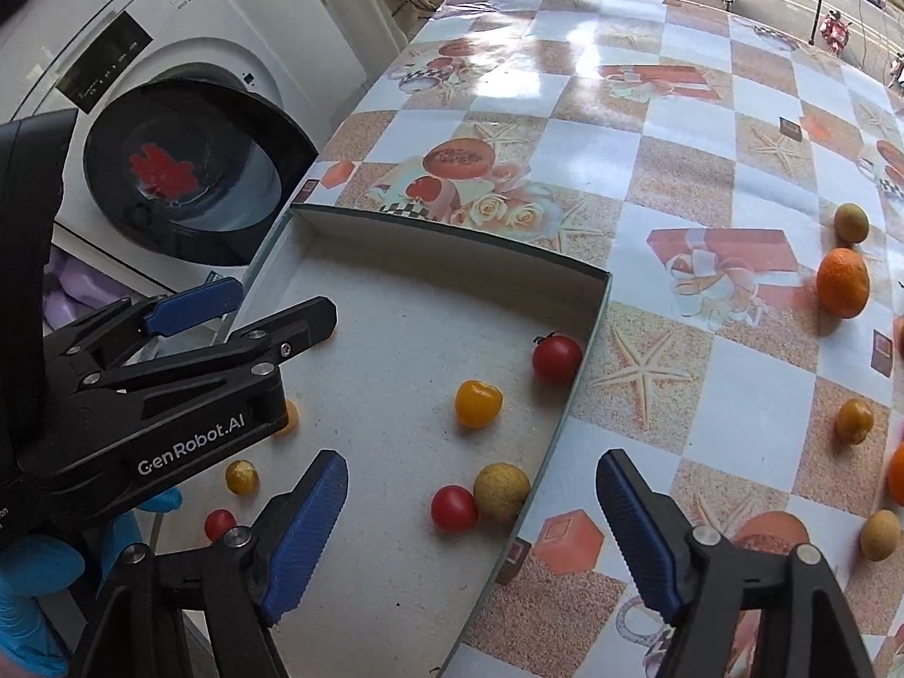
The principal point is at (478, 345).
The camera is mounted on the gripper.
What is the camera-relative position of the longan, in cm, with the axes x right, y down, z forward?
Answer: (1.2, 5.5, 15.3)
